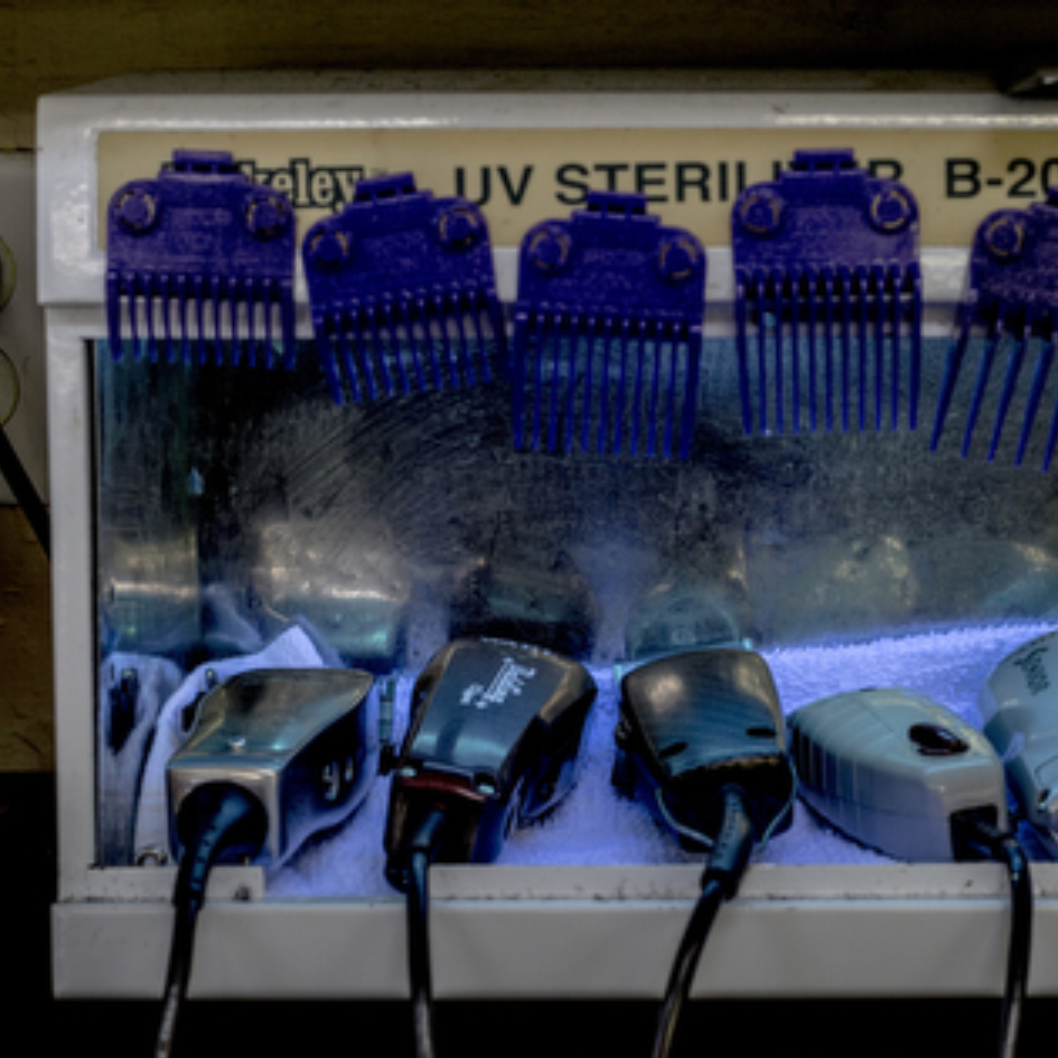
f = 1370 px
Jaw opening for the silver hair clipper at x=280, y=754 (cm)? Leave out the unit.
5.2
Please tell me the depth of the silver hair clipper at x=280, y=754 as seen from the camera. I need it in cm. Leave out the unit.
39.4
